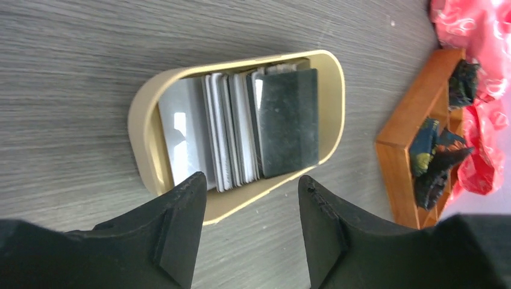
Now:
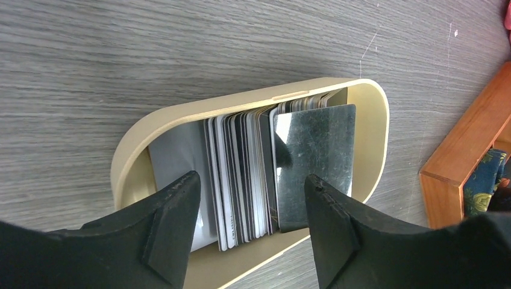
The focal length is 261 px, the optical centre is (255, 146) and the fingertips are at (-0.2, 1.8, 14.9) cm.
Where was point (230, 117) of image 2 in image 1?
[222, 76]
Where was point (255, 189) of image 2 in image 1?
[243, 138]
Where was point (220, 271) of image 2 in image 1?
[218, 207]
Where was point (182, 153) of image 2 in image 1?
[185, 106]
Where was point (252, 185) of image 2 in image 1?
[241, 135]
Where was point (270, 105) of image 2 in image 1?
[252, 67]
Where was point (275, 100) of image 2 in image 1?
[256, 61]
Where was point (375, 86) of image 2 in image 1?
[331, 57]
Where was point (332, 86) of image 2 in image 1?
[299, 53]
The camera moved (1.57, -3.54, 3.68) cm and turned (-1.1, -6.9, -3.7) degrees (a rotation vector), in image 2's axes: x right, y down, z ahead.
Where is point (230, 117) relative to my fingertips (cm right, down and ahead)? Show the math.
Same point in image 1: (222, 76)
Lens distortion: small
Without the rotation = (222, 76) rotated by (1.1, 6.9, 3.7) degrees = (258, 70)
Parallax in y = 70 - 117 = -47 px
Pixels from centre = 70 - 146 = -76 px
Depth = (focal length × move down - pixels from centre × move ahead) / parallax = (261 × (-3.54) - (-76) × 3.68) / (-47) = (-923.94 - (-279.68)) / (-47) = -644.26 / (-47) = 13.7 cm
Right of the camera = (x - centre x) × depth / focal length = (230 - 255) × 13.7 / 261 = -1.3 cm
Down from the camera = (y - centre y) × depth / focal length = (117 - 146) × 13.7 / 261 = -1.5 cm
From the fingertips = (right, down, depth) - fingertips = (-1.3, -1.5, 13.7) - (-0.2, 1.8, 14.9) = (-1.1, -3.3, -1.2) cm
If I closed now, would that point be between the fingertips? no
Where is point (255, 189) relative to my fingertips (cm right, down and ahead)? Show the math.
Same point in image 1: (243, 138)
Lens distortion: small
Without the rotation = (243, 138) rotated by (1.1, 6.9, 3.7) degrees = (275, 133)
Parallax in y = 133 - 189 = -56 px
Pixels from centre = 133 - 146 = -13 px
Depth = (focal length × move down - pixels from centre × move ahead) / parallax = (261 × (-3.54) - (-13) × 3.68) / (-56) = (-923.94 - (-47.84)) / (-56) = -876.1 / (-56) = 15.6 cm
Right of the camera = (x - centre x) × depth / focal length = (255 - 255) × 15.6 / 261 = 0.0 cm
Down from the camera = (y - centre y) × depth / focal length = (189 - 146) × 15.6 / 261 = 2.6 cm
From the fingertips = (right, down, depth) - fingertips = (0.0, 2.6, 15.6) - (-0.2, 1.8, 14.9) = (0.2, 0.8, 0.7) cm
If I closed now, would that point be between the fingertips? maybe
